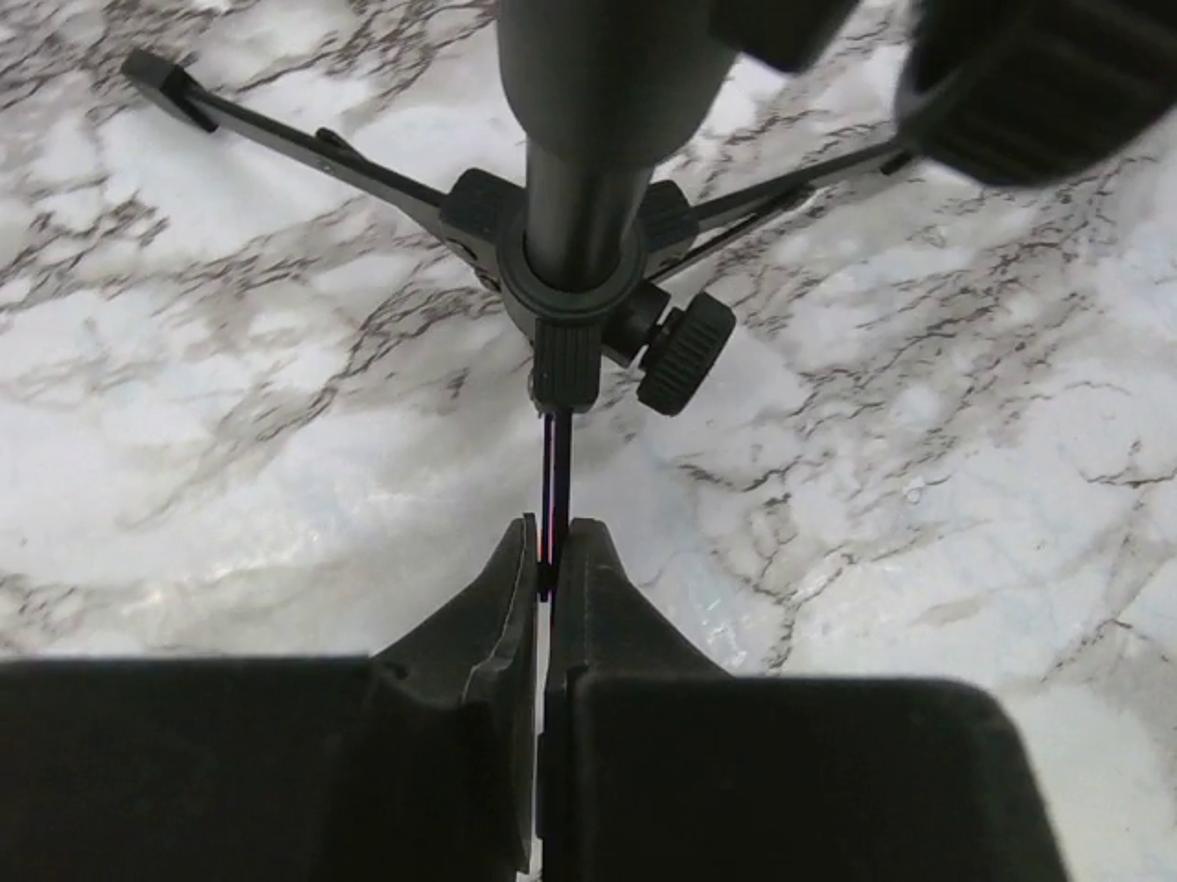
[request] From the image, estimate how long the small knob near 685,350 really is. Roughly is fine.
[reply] 2cm
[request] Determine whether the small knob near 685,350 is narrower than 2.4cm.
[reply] yes
